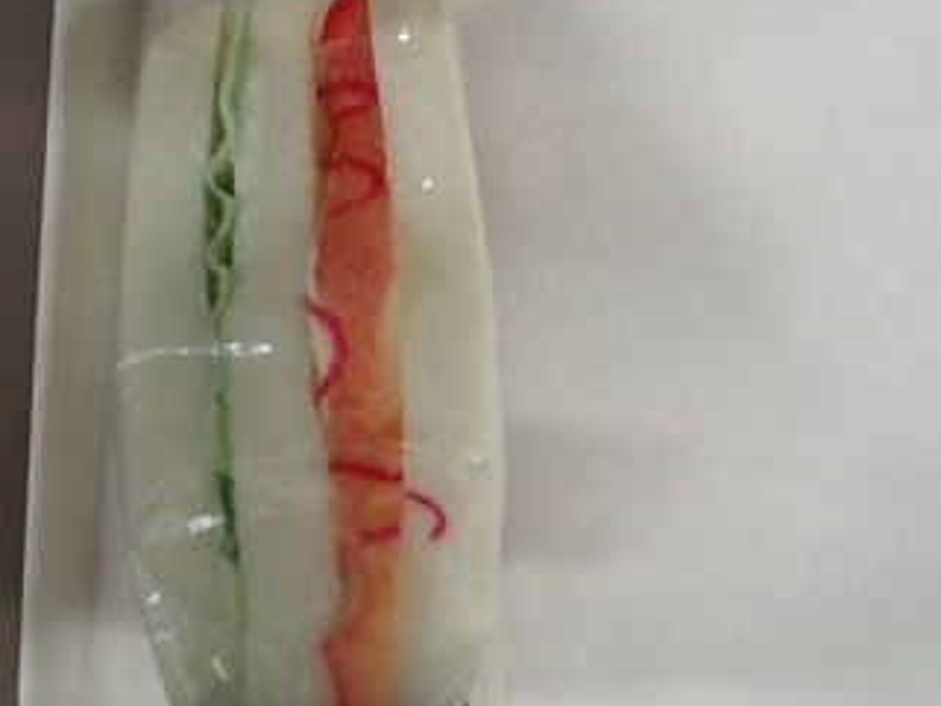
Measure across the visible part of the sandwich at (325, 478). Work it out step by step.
Real span ~ 4.7 cm
Opposite edges: (124, 495), (501, 465)
Span in pixels = sqrt((501 - 124)**2 + (495 - 465)**2) = 378 px
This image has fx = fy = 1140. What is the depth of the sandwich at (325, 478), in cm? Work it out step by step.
Depth = focal length * real span / span in pixels = 1140 * 4.7 / 378 = 14.2 cm
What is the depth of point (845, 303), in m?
0.215
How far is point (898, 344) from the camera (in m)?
0.218
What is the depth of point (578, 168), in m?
0.208
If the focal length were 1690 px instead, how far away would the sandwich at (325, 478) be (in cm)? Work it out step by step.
Depth = focal length * real span / span in pixels = 1690 * 4.7 / 378 = 21.0 cm
